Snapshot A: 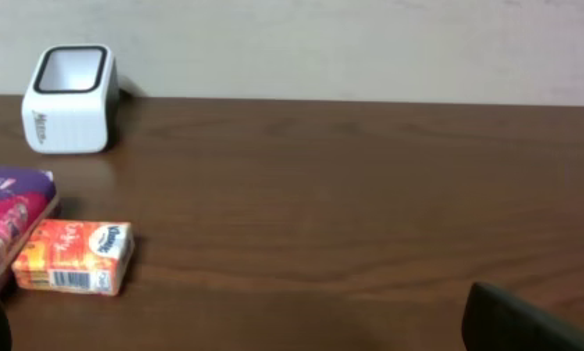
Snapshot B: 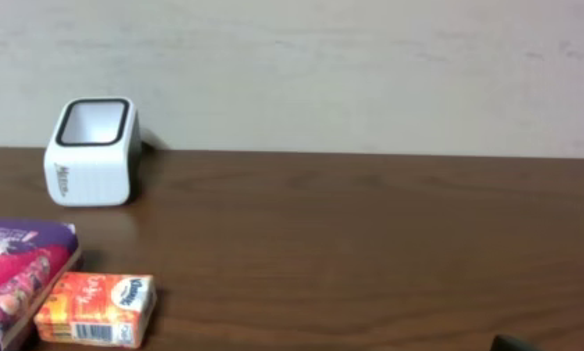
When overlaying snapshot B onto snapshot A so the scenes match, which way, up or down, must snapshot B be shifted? Up.
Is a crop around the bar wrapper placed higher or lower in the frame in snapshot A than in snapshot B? Higher.
